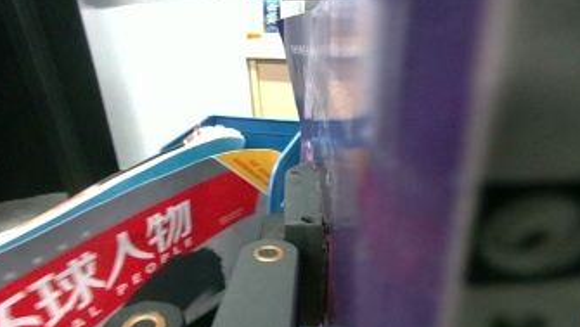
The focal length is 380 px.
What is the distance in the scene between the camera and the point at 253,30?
1.459m

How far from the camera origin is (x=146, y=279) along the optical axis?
218mm

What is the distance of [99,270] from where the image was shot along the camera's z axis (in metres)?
0.191

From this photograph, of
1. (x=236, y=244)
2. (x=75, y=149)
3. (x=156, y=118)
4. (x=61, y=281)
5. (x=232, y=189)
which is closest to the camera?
(x=61, y=281)

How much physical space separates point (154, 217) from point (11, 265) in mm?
69

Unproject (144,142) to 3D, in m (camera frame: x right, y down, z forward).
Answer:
(-0.702, -0.100, 1.838)

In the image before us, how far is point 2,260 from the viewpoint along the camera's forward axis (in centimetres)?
15.2

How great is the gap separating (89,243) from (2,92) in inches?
65.97

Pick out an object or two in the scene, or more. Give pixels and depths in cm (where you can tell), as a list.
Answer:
- red-titled magazine (108,255): 19.2 cm
- cover (418,177)

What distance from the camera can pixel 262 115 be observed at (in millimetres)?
1603

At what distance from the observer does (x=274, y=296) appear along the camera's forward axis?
0.067 metres

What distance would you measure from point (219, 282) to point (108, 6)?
1628 millimetres

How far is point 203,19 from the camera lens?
1.461 meters

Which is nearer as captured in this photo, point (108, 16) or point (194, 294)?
point (194, 294)

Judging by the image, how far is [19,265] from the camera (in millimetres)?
158

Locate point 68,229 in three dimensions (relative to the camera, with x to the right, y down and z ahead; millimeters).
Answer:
(-101, 30, 172)

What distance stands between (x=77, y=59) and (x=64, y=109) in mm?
209

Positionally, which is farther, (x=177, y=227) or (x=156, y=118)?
(x=156, y=118)
